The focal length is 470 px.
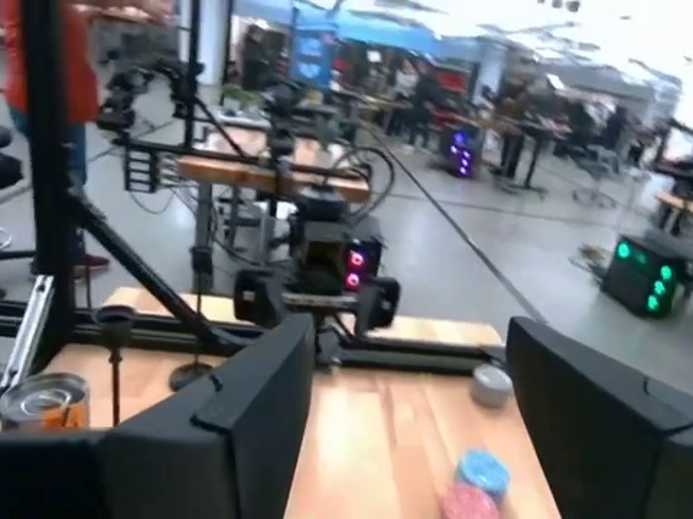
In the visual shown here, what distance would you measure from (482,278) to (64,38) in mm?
3124

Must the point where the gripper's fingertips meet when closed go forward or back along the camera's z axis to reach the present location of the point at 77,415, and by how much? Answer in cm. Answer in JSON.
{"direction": "forward", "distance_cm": 36.5}

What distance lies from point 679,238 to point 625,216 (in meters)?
1.855

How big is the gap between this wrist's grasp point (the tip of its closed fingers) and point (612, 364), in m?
0.043

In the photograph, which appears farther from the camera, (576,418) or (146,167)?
(146,167)

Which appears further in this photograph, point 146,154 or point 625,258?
point 625,258

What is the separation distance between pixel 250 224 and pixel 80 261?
247.1cm

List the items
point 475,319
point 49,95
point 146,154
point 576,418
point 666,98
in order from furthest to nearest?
point 666,98 → point 475,319 → point 146,154 → point 49,95 → point 576,418

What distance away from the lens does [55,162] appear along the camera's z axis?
61.9cm

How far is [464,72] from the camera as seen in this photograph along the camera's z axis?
5.113 metres

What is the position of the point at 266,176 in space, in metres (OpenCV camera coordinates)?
(-0.309, -0.323, 1.839)

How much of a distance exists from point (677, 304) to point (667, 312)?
0.434 meters

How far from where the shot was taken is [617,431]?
0.210 ft

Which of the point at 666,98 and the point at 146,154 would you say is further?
the point at 666,98

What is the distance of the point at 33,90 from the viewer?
582 millimetres

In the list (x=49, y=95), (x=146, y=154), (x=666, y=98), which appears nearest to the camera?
(x=49, y=95)

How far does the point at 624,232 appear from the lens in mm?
3445

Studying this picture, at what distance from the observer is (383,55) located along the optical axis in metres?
5.011

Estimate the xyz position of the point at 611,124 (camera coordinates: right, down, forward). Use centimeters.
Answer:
(293.8, -149.9, 500.7)

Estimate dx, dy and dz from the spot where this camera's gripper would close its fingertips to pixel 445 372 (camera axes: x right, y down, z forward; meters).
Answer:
(0.150, 0.171, 0.670)

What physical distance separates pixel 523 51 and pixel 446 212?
2.035 metres

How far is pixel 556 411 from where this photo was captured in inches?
3.18

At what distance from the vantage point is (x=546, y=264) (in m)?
3.846

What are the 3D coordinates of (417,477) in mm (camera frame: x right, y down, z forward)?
(88, 268, 569)

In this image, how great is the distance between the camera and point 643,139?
4753mm

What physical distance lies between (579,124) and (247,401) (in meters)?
5.968

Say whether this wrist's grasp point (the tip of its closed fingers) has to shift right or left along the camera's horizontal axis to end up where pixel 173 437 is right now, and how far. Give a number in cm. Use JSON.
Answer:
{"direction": "left", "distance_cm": 3.7}
